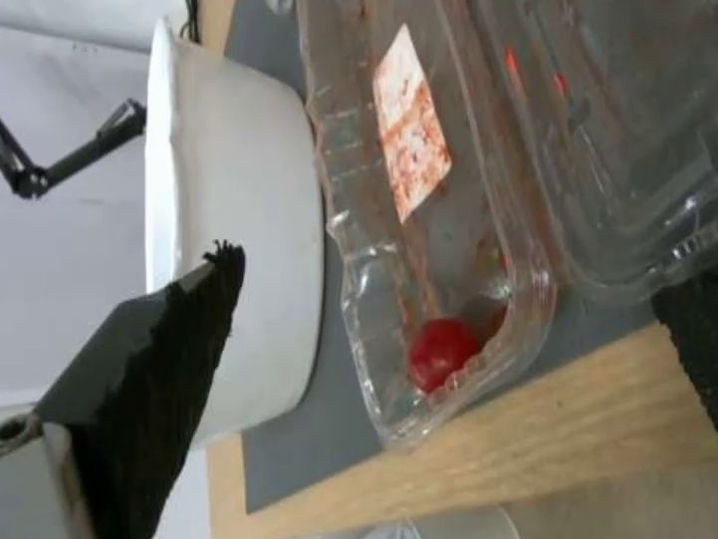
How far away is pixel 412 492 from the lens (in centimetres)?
22.9

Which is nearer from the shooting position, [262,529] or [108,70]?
[262,529]

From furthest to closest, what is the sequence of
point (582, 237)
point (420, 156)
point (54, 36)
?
point (54, 36), point (420, 156), point (582, 237)

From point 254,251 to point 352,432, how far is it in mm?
95

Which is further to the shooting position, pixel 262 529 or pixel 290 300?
pixel 262 529

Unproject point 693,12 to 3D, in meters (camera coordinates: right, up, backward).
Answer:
(0.083, 0.048, -0.112)

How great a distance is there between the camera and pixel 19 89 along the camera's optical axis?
3.169 feet

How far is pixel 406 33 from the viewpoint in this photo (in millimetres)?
213

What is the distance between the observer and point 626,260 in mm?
129

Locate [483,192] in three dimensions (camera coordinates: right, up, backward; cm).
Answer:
(4.7, 2.2, -17.8)

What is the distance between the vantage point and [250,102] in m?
0.31

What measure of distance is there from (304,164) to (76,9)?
80.2 cm

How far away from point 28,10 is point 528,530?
131.1 cm

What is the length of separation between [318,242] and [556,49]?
0.18 m

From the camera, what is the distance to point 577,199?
0.14 meters

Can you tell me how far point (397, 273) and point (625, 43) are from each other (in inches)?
4.31

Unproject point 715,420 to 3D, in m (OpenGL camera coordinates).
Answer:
(0.072, -0.023, -0.090)

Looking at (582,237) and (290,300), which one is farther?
(290,300)

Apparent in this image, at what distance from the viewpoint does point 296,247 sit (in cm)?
29.5

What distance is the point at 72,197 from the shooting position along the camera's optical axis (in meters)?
1.21

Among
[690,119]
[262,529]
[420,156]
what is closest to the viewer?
[690,119]

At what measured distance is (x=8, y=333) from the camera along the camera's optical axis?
3.374 ft

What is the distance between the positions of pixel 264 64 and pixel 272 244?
0.716 ft
